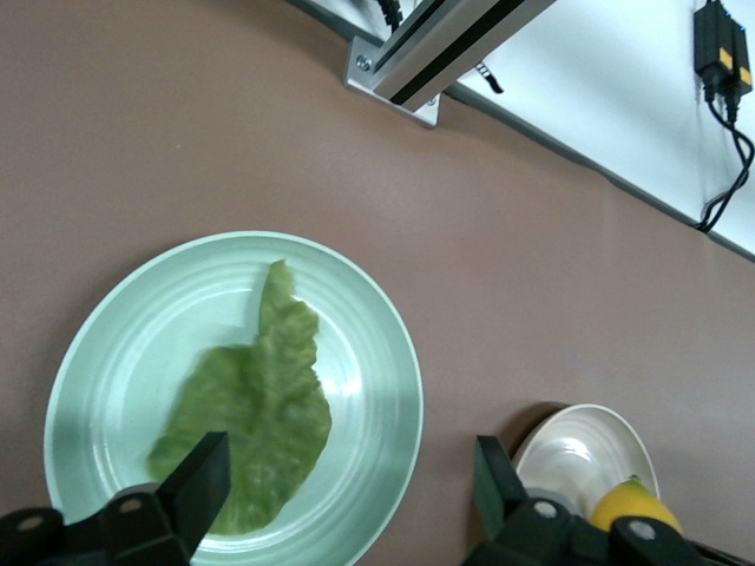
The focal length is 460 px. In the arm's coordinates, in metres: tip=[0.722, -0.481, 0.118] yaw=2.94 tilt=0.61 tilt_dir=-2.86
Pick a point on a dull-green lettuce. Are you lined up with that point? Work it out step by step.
Dull-green lettuce: at (255, 407)
Where the gripper would land if lowered straight down: (263, 430)
Error right in the image ~ -0.006 m
Error up in the image ~ 0.013 m
Image right, in the arm's axes = (cos(yaw), sin(yaw)) = (cos(2.94), sin(2.94)) = (-0.980, 0.200)
Image up, in the arm's axes = (-sin(yaw), cos(yaw)) = (-0.200, -0.980)
Move = error right * image right + error up * image up = -0.006 * (-0.980, 0.200) + 0.013 * (-0.200, -0.980) = (0.003, -0.014) m
Goal = tip + move = (0.722, -0.481) + (0.003, -0.014) = (0.725, -0.495) m
Length of the move = sqrt(0.003**2 + (-0.014)**2) = 0.014 m
Lined up (within 0.02 m)? 0.014 < 0.02, so yes
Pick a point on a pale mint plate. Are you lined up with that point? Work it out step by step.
Pale mint plate: at (378, 342)
Where the gripper would land if lowered straight down: (263, 430)
Error right in the image ~ 0.070 m
Error up in the image ~ 0.050 m
Image right, in the arm's axes = (cos(yaw), sin(yaw)) = (cos(2.94), sin(2.94)) = (-0.980, 0.200)
Image up, in the arm's axes = (-sin(yaw), cos(yaw)) = (-0.200, -0.980)
Move = error right * image right + error up * image up = 0.070 * (-0.980, 0.200) + 0.050 * (-0.200, -0.980) = (-0.079, -0.035) m
Goal = tip + move = (0.722, -0.481) + (-0.079, -0.035) = (0.643, -0.516) m
Length of the move = sqrt((-0.079)**2 + (-0.035)**2) = 0.086 m
Lined up (within 0.02 m)? 0.086 >= 0.02, so no
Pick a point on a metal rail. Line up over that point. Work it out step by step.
Metal rail: at (437, 48)
Where the gripper would land if lowered straight down: (263, 430)
Error right in the image ~ 0.080 m
Error up in the image ~ 0.227 m
Image right, in the arm's axes = (cos(yaw), sin(yaw)) = (cos(2.94), sin(2.94)) = (-0.980, 0.200)
Image up, in the arm's axes = (-sin(yaw), cos(yaw)) = (-0.200, -0.980)
Move = error right * image right + error up * image up = 0.080 * (-0.980, 0.200) + 0.227 * (-0.200, -0.980) = (-0.124, -0.206) m
Goal = tip + move = (0.722, -0.481) + (-0.124, -0.206) = (0.598, -0.687) m
Length of the move = sqrt((-0.124)**2 + (-0.206)**2) = 0.240 m
Lined up before moving (within 0.02 m)? 0.240 >= 0.02, so no
